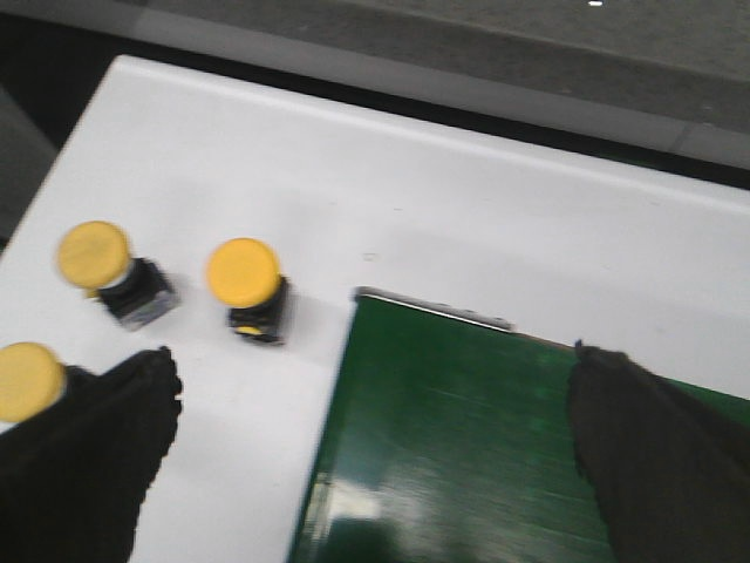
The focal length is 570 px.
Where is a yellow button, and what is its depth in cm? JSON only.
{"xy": [243, 272], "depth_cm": 28.6}
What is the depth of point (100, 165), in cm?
40.3
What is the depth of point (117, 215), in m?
0.386
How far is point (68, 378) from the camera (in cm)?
28.3
